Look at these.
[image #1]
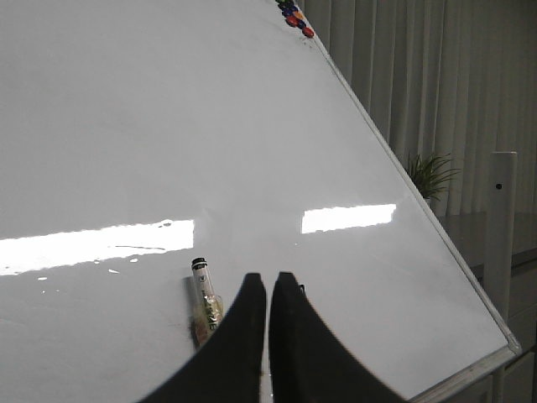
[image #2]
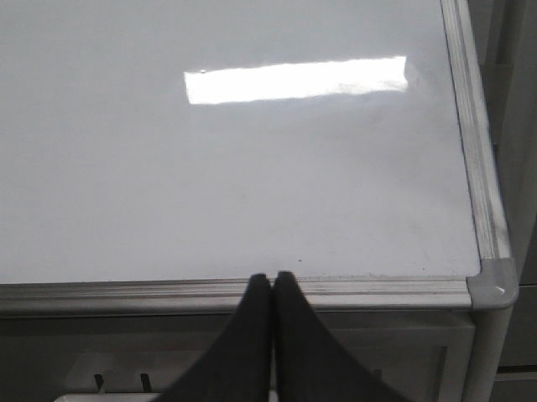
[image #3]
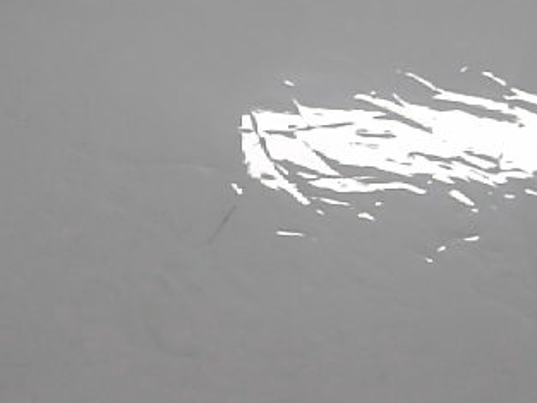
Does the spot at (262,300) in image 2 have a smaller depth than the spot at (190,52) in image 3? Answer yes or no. Yes
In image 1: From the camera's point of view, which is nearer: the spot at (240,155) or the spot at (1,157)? The spot at (1,157)
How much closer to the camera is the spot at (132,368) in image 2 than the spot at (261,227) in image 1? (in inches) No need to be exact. 5 inches
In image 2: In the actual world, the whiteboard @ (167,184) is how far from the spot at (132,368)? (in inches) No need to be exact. 7 inches
